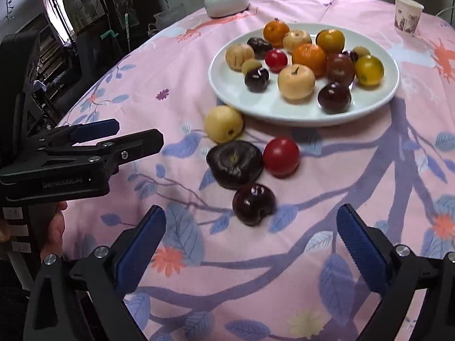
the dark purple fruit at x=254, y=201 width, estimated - 3.2 cm
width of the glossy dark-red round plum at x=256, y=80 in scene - 3.1 cm
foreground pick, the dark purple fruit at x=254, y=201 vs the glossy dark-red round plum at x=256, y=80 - the dark purple fruit
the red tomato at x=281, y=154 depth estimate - 17.5 cm
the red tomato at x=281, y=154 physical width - 3.1 cm
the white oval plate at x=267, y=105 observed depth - 24.2 cm
